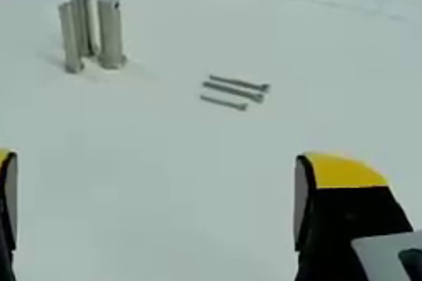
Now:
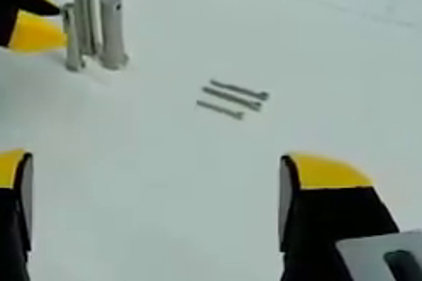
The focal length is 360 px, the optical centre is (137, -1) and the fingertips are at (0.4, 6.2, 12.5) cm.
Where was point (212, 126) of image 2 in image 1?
[214, 119]
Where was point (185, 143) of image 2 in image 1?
[190, 135]
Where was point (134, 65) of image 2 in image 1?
[133, 64]
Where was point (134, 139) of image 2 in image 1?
[138, 134]
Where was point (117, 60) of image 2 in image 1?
[116, 59]
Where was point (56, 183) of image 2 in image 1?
[44, 182]
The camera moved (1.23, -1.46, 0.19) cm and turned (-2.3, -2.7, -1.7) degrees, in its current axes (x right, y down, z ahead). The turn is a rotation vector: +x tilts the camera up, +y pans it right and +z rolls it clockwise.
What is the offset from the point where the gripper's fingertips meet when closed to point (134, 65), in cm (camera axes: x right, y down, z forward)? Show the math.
Same point in image 1: (133, 64)
Lens distortion: small
With the camera's turn undone = (133, 64) rotated by (2.3, 2.7, 1.7) degrees = (148, 49)
Shift in y = 49 - 65 = -16 px
Pixels from centre = 49 - (-1) = 50 px
Depth = (focal length · move down - pixels from centre · move ahead) / shift = (360 · (-1.46) - 50 · 0.19) / (-16) = (-525.6 - 9.5) / (-16) = -535.1 / (-16) = 33.4 cm
Right of the camera = (x - centre x) · depth / focal length = (134 - 137) · 33.4 / 360 = -0.3 cm
Down from the camera = (y - centre y) · depth / focal length = (65 - (-1)) · 33.4 / 360 = 6.1 cm
Offset = (right, down, depth) - fingertips = (-0.3, 6.1, 33.4) - (0.4, 6.2, 12.5) = (-0.7, -0.1, 20.9) cm
Would closing now pinch that exact spot? no
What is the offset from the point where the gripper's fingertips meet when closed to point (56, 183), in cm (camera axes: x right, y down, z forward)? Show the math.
Same point in image 1: (44, 182)
Lens distortion: too large to triangulate
Estimated depth ≈ 20.5 cm
Right of the camera ≈ -5.2 cm
Down from the camera ≈ 11.8 cm
Offset = (right, down, depth) - fingertips = (-5.2, 11.8, 20.5) - (0.4, 6.2, 12.5) = (-5.6, 5.6, 8.0) cm
Would closing now pinch that exact spot? no
